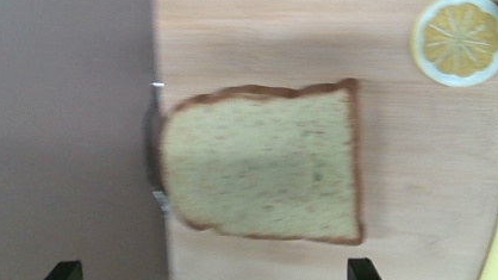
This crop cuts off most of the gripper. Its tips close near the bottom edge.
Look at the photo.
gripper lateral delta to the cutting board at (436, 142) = 139 millimeters to the right.
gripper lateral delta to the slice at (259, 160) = 21 millimeters to the right.
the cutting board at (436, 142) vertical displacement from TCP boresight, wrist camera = 14 millimeters up.
